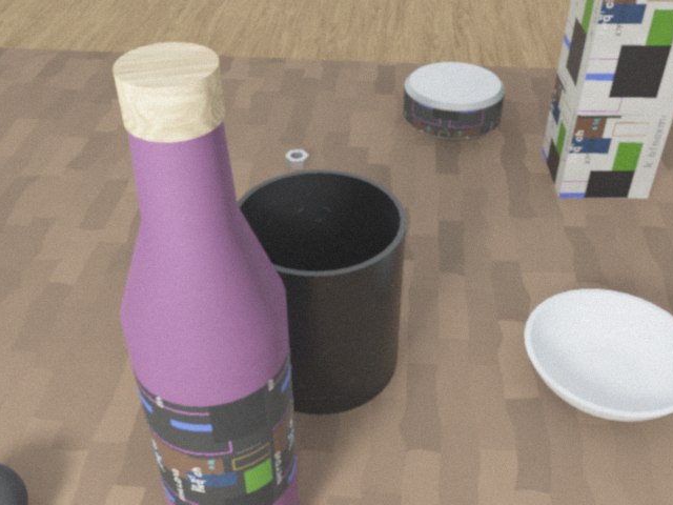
- How much distance separates the camera from the spot at pixel 627,183?
- 55.4 centimetres
- Between the bottle located at 202,295 and the can located at 453,101, which is nearer the lens?
- the bottle
- Which one is less deep in the scene, the nut located at 297,159 or the bowl located at 614,355?
- the bowl
- the depth at the spot at pixel 268,359?
- 26.9 centimetres
- What distance separates the spot at pixel 466,99 from the camera?
- 61.2 centimetres
- Is the spot at pixel 515,194 in excess of 25 centimetres from the lens? Return a boolean.
- true
- Please give distance of the bowl located at 614,355 from the bottle located at 202,295.
- 28.3 centimetres
